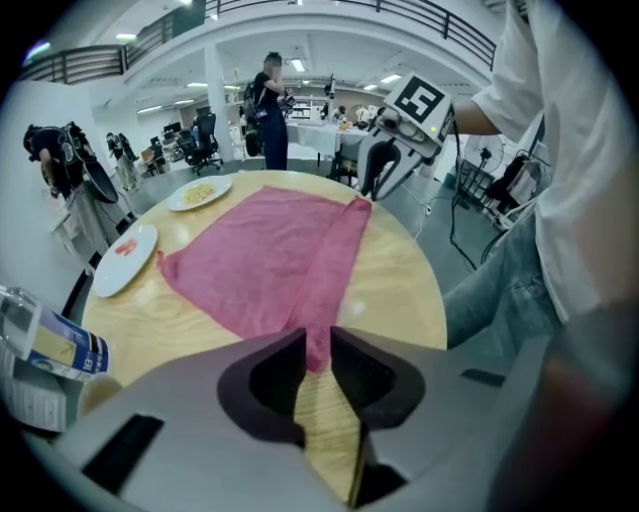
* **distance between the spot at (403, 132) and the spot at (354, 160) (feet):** 4.1
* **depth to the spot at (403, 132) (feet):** 0.6
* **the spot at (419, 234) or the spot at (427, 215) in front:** spot at (419, 234)
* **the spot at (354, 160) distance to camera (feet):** 4.0
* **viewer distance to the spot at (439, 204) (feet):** 6.9
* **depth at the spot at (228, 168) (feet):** 7.8
